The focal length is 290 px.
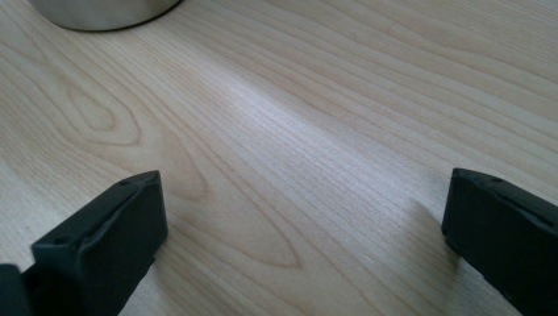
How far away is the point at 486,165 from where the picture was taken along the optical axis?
0.11 m

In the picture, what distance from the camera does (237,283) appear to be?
0.297 ft

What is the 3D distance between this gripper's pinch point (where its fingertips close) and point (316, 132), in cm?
1.8

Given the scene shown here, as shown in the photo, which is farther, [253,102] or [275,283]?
[253,102]

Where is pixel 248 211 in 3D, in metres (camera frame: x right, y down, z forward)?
(-0.011, 0.019, 0.101)

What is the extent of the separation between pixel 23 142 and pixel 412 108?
0.16 meters

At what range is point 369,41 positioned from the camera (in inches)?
5.45

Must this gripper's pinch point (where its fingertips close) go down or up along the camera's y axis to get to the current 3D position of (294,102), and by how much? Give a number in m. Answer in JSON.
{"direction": "up", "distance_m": 0.030}

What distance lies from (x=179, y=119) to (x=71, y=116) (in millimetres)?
46

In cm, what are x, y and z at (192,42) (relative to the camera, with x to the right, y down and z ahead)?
(-4.1, -5.6, 13.8)

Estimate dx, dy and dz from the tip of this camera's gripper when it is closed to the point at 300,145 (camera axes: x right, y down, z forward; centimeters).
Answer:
(0.0, -1.1, 0.1)

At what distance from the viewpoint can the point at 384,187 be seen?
105 millimetres

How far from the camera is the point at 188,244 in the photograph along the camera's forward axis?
96 mm

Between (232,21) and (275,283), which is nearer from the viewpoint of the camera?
(275,283)

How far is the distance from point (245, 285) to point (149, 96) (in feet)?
0.29

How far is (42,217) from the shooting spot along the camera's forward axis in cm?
10.0

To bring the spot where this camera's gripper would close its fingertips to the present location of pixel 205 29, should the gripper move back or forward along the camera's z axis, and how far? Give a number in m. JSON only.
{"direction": "forward", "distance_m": 0.030}

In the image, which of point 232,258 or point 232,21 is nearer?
point 232,258

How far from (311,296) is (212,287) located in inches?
1.23

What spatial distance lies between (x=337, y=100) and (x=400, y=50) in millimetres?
45

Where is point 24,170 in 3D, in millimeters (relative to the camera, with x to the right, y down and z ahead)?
(-97, 5, 108)

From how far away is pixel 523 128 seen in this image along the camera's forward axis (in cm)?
11.7

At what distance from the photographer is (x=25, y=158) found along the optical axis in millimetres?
110

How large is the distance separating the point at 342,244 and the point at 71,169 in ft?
0.34

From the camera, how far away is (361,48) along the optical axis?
0.448ft
